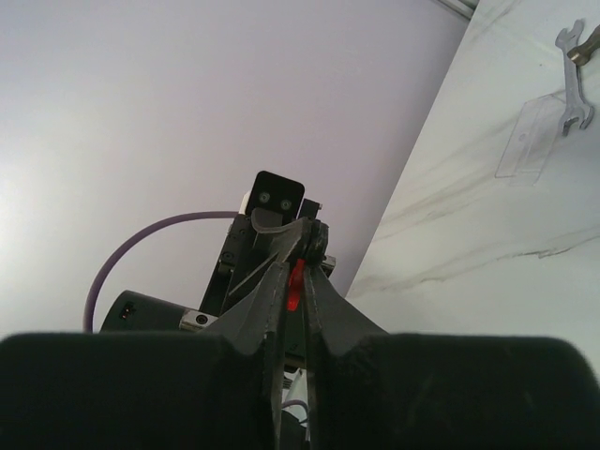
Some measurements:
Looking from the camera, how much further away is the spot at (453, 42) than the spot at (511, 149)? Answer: 28.0 cm farther.
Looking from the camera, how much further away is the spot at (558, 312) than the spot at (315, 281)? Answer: 17.8 cm farther.
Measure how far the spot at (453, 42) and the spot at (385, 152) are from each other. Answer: I get 24.9 cm.
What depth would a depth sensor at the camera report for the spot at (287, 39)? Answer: Around 66.0 cm.
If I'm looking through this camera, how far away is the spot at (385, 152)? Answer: Maybe 71.7 cm.
